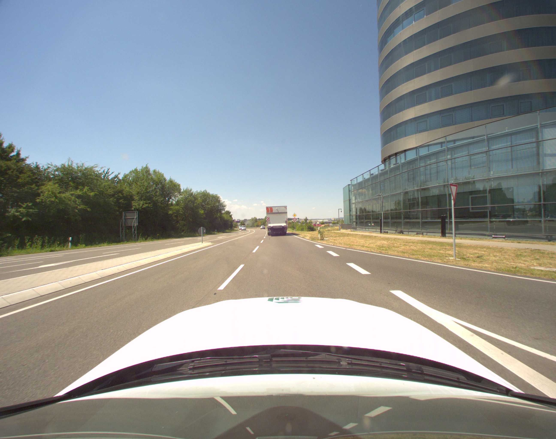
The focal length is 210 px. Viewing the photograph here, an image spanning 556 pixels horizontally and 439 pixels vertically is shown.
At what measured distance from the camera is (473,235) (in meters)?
17.9

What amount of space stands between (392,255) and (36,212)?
29.4 metres

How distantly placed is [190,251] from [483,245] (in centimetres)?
1599

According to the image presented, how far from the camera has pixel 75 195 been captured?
23.6 m

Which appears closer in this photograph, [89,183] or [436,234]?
[436,234]

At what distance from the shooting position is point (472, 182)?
17.9 meters

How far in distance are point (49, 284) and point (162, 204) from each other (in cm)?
3651

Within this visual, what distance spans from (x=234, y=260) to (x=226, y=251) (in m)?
2.90

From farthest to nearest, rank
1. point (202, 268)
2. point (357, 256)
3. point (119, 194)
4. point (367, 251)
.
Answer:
point (119, 194)
point (367, 251)
point (357, 256)
point (202, 268)

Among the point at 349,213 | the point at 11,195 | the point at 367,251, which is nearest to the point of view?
the point at 367,251

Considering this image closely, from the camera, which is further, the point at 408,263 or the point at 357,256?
the point at 357,256

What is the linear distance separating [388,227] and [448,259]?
22.2 meters

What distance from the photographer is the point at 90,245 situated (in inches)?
815

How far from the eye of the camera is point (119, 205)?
29.5 meters

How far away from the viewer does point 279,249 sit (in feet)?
37.3

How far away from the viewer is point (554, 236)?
48.0ft

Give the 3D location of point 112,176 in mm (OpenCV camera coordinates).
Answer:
(-29261, -7056, 36042)

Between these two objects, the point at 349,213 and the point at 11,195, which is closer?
the point at 11,195

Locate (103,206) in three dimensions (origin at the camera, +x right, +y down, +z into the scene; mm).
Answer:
(-22807, -1486, 26538)

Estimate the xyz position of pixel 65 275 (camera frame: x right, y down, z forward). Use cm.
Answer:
(-605, 157, 580)

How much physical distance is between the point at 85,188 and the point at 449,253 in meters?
32.6

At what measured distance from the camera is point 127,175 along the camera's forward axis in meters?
35.6

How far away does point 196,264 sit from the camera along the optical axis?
770 cm
